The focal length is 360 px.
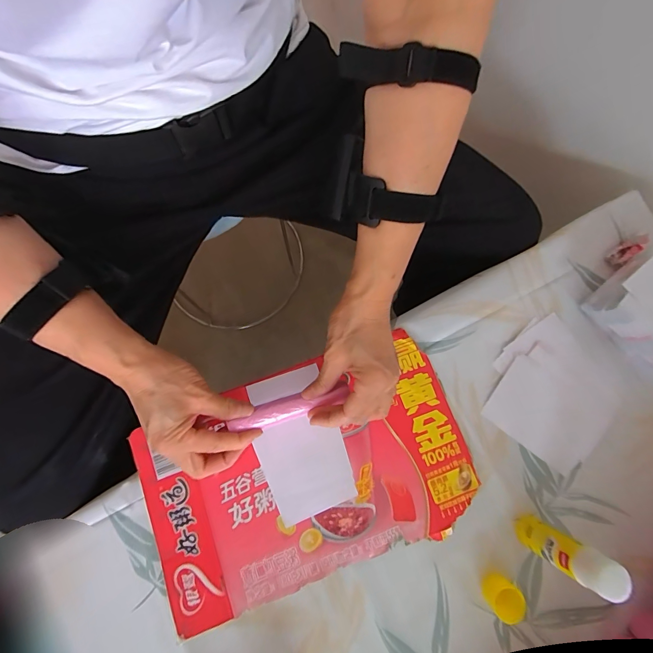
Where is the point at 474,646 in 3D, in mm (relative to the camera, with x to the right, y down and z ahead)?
(141, 305, 348)

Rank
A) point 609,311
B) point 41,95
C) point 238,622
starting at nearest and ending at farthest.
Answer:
point 41,95 < point 238,622 < point 609,311

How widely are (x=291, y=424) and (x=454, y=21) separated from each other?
1.138ft

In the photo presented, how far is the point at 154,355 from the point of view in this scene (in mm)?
298

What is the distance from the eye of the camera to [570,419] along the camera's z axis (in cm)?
39.3

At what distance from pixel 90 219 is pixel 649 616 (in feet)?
2.127

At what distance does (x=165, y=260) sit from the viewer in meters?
0.411

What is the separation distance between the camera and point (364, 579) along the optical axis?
1.160 feet

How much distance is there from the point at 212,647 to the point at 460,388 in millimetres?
347

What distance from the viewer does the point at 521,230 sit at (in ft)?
1.419

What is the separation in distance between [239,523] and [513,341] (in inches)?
13.61

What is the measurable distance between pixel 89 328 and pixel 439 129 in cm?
28.5

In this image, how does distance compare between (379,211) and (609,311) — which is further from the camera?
(609,311)

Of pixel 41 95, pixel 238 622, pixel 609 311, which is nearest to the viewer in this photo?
pixel 41 95

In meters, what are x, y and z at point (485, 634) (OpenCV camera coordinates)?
(0.153, 0.295, 0.350)

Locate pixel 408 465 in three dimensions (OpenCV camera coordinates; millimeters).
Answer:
(84, 142, 373)

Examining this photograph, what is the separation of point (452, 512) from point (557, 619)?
13.7 centimetres

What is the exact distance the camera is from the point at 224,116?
0.998 feet

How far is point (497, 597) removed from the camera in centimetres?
34.1

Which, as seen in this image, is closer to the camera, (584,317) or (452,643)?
(452,643)

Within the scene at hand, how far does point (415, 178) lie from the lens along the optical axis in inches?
10.13

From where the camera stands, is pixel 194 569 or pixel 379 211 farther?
pixel 194 569

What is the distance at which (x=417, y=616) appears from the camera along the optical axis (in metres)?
0.349
